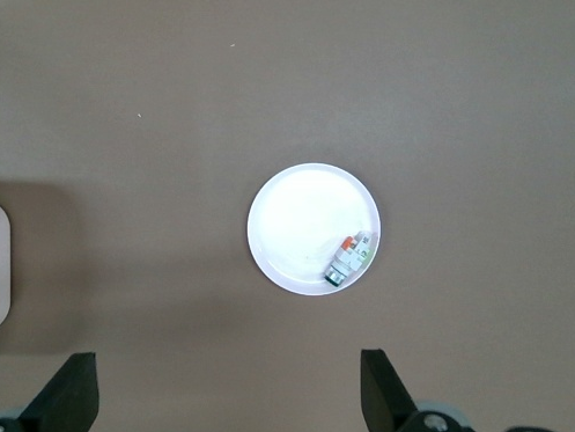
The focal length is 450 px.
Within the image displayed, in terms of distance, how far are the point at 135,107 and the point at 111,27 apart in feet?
0.40

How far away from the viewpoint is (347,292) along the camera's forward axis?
0.65 m

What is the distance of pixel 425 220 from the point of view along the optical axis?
649mm

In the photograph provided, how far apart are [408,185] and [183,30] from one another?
15.39 inches

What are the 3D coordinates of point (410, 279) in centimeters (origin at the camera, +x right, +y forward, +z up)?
(17.4, 65.4, -9.0)

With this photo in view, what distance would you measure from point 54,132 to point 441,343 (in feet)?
2.09

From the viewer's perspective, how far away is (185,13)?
62.0 centimetres

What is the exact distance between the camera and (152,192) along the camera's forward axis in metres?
0.64

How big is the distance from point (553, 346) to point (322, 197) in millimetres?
392

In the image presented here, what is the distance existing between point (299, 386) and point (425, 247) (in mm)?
271

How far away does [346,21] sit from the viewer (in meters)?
0.63

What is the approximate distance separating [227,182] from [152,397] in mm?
338

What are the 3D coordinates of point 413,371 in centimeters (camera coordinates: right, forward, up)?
(18.0, 66.4, -22.2)

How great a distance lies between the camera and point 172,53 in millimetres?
624

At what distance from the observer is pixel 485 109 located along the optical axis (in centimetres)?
63.9

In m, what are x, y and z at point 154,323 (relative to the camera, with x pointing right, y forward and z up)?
(-0.195, 0.652, -0.158)

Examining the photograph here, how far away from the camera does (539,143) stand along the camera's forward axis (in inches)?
25.35

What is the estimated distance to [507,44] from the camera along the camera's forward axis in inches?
24.92
